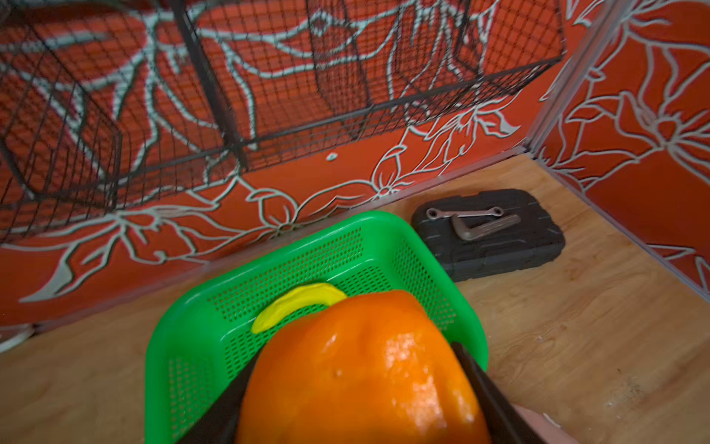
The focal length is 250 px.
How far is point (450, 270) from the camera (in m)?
0.397
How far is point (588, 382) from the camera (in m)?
0.361
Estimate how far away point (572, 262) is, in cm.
47.3
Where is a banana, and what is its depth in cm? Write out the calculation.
Pixel: (316, 293)
Edges: (255, 318), (336, 287)
Apparent span = sqrt((336 - 255)^2 + (318 - 287)^2) = 87 px
True span ≈ 13.0 cm
Depth = focal length * true span / apparent span = 250 * 13.0 / 87 = 37.4 cm
